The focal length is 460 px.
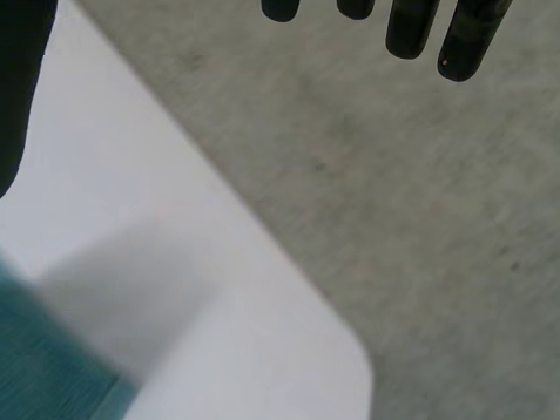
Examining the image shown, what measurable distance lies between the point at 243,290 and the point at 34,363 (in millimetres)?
234

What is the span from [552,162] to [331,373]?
326mm

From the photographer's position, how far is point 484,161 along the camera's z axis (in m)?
0.516

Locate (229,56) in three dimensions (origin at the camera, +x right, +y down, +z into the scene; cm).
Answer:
(-6.1, -18.6, 54.9)

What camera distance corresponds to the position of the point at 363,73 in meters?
0.519

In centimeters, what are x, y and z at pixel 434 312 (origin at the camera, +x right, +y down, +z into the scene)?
(19.0, 12.6, 58.2)

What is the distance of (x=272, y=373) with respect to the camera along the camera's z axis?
1.367ft

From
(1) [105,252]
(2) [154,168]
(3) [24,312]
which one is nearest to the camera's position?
(3) [24,312]

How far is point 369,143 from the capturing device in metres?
0.540

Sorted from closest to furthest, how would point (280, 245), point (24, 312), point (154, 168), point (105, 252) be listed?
point (24, 312) → point (105, 252) → point (154, 168) → point (280, 245)

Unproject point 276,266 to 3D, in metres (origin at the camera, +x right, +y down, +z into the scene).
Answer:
(-0.004, 0.067, 0.557)

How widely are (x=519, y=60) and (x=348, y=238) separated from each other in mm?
273

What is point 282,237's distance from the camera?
23.67 inches

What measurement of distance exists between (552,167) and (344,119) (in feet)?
0.750

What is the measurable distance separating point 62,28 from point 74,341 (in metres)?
0.385

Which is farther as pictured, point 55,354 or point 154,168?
point 154,168

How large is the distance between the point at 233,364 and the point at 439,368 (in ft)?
1.098

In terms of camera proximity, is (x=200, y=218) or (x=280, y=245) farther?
(x=280, y=245)

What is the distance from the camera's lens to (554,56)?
1.541ft

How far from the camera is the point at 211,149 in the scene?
58.9cm

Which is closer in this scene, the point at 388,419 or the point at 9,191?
the point at 9,191

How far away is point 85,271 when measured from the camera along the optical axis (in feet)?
1.046

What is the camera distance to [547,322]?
1.809 ft
